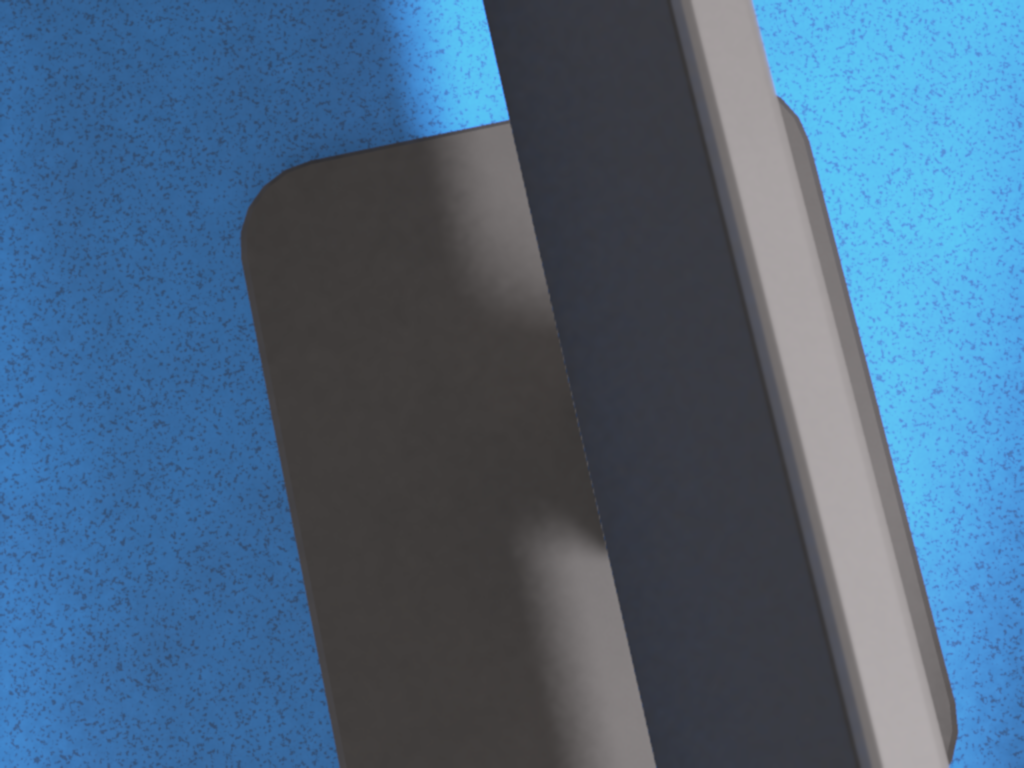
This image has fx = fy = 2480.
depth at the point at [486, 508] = 700 mm
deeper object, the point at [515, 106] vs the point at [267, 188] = The point at [267, 188]
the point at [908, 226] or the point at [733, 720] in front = The point at [733, 720]
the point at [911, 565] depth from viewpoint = 694 mm
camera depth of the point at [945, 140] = 737 mm
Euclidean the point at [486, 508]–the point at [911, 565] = 120 mm
